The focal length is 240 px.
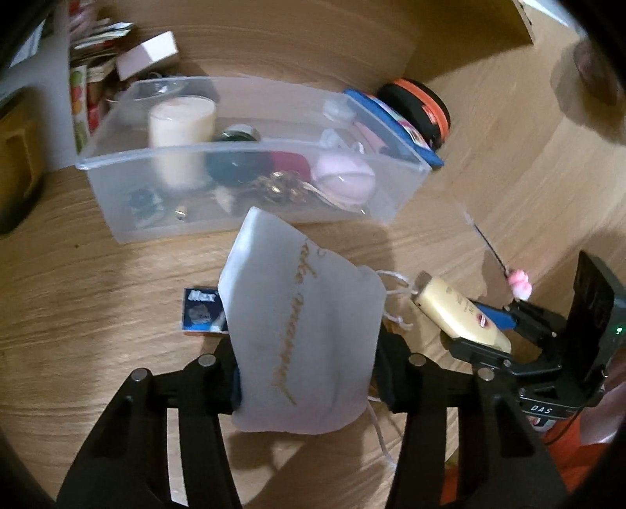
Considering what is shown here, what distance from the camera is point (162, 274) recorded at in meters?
0.132

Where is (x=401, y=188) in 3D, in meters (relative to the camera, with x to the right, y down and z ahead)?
(0.080, -0.058, 0.200)

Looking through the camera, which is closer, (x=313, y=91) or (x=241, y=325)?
(x=241, y=325)

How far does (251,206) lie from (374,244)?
118 mm

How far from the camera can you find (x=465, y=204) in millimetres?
358

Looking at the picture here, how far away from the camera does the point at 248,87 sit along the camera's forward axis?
206 millimetres

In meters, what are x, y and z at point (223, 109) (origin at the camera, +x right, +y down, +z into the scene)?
(-0.099, -0.159, 0.219)

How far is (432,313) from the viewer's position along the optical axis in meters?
0.164

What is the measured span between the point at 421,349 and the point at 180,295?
0.575 feet

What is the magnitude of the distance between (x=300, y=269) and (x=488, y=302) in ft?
0.855

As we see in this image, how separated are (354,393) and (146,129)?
298mm

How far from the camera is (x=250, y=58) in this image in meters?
0.261

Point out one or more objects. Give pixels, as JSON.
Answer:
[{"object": "clear bin", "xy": [250, 156]}]

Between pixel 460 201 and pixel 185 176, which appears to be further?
pixel 460 201

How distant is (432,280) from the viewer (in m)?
0.175

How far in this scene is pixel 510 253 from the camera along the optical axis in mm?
298

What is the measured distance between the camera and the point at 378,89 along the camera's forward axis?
0.399 m

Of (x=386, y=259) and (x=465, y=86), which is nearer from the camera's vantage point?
(x=386, y=259)
